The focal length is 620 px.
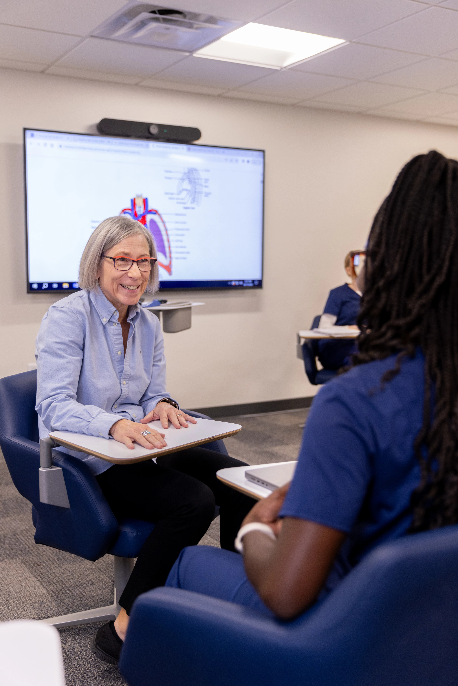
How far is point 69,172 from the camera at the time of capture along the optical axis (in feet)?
13.9

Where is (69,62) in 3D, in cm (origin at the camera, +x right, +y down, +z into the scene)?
(-102, -179, 398)

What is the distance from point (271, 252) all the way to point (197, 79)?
4.76ft

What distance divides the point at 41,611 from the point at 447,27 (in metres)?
3.52

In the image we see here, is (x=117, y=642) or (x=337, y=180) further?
(x=337, y=180)

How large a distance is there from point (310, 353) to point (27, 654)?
3.98 metres

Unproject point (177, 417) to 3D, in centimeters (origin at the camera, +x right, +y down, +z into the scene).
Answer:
(-16, 23, 191)

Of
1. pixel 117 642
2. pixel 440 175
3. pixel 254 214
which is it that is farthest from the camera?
pixel 254 214

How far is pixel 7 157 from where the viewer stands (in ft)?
13.5

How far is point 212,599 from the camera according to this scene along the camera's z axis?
99 centimetres

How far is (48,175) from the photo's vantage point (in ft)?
13.6

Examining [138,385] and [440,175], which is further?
[138,385]

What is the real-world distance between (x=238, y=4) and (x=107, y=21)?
2.35 feet

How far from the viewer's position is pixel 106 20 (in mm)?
3326

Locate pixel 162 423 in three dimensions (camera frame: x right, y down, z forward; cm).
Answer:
(-20, 24, 188)

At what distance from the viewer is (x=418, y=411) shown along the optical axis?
90 centimetres

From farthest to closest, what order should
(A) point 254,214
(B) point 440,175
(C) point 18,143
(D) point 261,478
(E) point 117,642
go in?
(A) point 254,214 → (C) point 18,143 → (E) point 117,642 → (D) point 261,478 → (B) point 440,175

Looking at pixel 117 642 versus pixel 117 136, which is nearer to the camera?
pixel 117 642

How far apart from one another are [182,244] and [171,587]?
366 cm

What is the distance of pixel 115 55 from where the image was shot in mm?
3873

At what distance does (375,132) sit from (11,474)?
15.4ft

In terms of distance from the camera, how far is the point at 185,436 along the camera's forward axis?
1.73 m

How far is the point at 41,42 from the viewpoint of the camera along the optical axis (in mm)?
3600
